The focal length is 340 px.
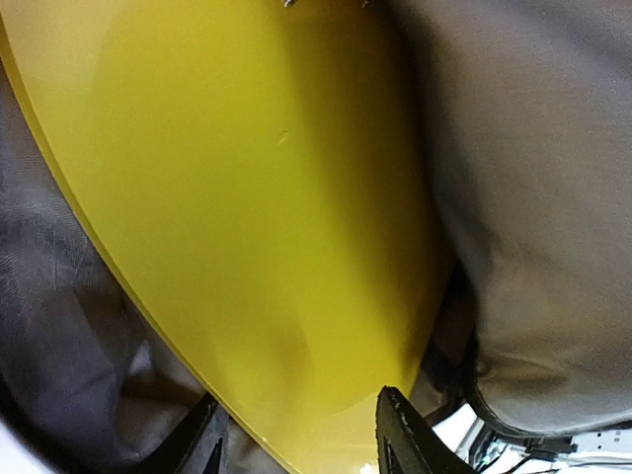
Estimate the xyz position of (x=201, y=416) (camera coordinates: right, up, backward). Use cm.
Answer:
(-2.9, -5.0, -7.9)

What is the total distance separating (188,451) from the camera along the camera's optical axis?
65 mm

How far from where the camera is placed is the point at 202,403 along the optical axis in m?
0.084

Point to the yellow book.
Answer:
[267,197]

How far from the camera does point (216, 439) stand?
9.1cm

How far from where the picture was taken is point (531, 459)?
341 mm

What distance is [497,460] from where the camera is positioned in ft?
1.288

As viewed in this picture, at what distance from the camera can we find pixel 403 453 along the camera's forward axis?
2.96 inches

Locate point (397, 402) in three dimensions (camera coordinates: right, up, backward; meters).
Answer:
(0.026, -0.050, -0.087)

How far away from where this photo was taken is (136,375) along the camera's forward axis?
9.9 centimetres

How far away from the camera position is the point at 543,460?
1.060ft
